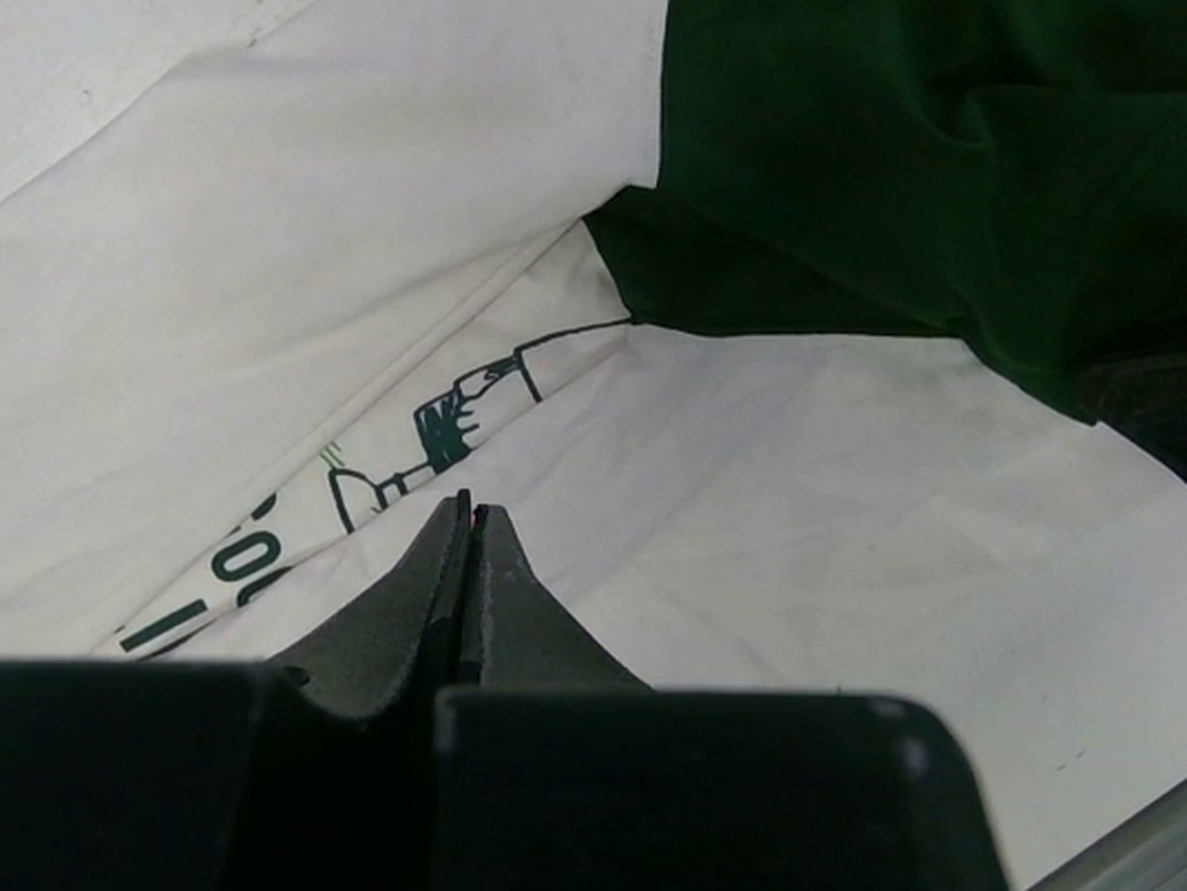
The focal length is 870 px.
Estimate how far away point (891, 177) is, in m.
0.220
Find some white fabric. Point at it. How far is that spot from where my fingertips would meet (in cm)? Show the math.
Where the fingertips would meet: at (477, 522), depth ≈ 14.9 cm
White fabric: at (56, 412), depth ≈ 25.4 cm
Forward = object depth - fingertip depth = 25.4 - 14.9 = 10.5 cm
Right of the fingertips ≈ -12.9 cm
Down from the fingertips ≈ -2.0 cm
Total distance = √(forward² + right² + down²) = √(10.5² + (-12.9)² + (-2.0)²) = 16.8 cm
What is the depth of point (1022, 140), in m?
0.220
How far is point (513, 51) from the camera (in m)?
0.231
